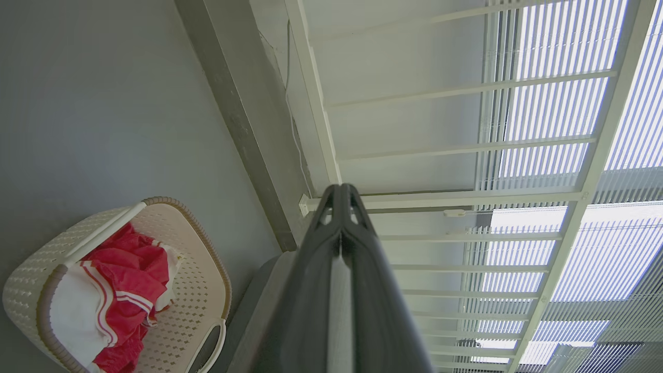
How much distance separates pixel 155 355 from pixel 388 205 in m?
0.759

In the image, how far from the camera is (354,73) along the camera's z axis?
30.76 inches

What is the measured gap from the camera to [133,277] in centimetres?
36.7

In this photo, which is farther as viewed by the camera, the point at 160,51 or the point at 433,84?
the point at 433,84

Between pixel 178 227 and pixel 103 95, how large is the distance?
25.7 cm

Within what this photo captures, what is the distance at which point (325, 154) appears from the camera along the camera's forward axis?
2.829ft

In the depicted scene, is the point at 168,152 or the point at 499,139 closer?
the point at 168,152

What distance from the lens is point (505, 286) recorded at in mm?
1074

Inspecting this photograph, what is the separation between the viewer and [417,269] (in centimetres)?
110.6

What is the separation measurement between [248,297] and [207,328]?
224 millimetres

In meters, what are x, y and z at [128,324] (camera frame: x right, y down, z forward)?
(-0.298, 0.218, 0.356)

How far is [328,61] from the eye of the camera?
77.6 cm

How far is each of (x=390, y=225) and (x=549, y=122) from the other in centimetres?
67.8

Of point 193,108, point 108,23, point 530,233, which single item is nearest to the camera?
point 108,23

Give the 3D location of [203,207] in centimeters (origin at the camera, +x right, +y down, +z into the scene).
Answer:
(-30.9, 7.5, 61.2)

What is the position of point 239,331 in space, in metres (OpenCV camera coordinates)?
(-0.213, 0.362, 0.579)

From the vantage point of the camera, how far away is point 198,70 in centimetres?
62.4

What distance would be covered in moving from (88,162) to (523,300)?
1.537 meters

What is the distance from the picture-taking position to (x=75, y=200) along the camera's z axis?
360 millimetres

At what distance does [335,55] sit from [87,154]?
0.650 meters

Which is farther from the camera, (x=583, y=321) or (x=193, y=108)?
(x=583, y=321)

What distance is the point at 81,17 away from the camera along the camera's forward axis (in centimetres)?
37.8

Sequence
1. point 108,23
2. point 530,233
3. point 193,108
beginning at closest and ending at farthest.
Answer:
point 108,23, point 193,108, point 530,233
